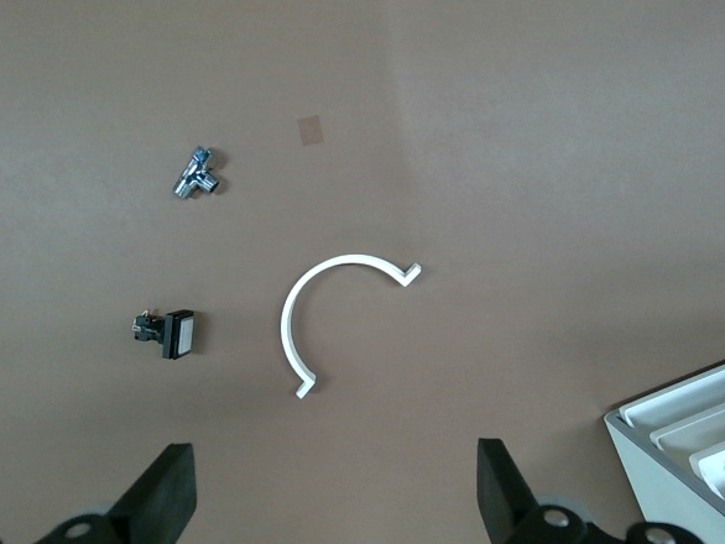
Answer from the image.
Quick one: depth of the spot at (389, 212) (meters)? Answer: 0.537
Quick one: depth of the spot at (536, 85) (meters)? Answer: 0.521
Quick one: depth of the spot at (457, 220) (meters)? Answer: 0.537
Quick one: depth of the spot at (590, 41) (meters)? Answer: 0.516
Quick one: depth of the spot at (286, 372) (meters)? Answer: 0.557
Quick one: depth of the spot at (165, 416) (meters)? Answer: 0.564
